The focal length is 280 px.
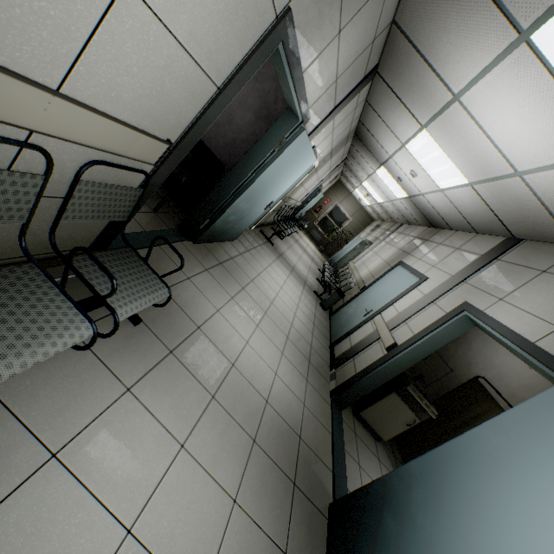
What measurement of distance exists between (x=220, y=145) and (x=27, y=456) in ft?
13.3

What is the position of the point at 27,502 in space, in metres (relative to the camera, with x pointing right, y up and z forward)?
(-1.01, -0.91, 1.12)

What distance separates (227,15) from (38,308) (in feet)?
5.18

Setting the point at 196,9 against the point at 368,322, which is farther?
the point at 368,322

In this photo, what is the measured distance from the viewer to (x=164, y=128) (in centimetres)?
162

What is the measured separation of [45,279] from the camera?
4.25ft

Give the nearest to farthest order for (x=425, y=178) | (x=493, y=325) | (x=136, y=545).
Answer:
(x=136, y=545), (x=493, y=325), (x=425, y=178)

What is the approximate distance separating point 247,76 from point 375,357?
3.66 meters

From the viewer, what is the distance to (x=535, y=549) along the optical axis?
4.26 feet

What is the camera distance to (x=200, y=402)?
6.97ft

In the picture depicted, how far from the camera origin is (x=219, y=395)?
2326 mm

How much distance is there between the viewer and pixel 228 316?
3281 millimetres

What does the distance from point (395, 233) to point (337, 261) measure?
3624 mm

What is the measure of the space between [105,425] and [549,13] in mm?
3470

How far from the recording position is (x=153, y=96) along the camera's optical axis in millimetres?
1377

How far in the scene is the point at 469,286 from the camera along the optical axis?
3.73 m

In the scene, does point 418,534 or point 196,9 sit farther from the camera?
point 418,534

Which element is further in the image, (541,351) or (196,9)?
(541,351)

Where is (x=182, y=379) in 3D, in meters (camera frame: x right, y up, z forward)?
(-0.73, -0.79, 2.14)

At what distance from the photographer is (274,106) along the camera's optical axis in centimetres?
391

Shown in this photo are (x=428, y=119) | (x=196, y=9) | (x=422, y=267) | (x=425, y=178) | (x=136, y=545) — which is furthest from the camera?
(x=422, y=267)

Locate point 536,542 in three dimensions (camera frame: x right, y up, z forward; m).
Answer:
(1.23, -1.26, 1.32)

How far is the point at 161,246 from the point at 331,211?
13.8 metres
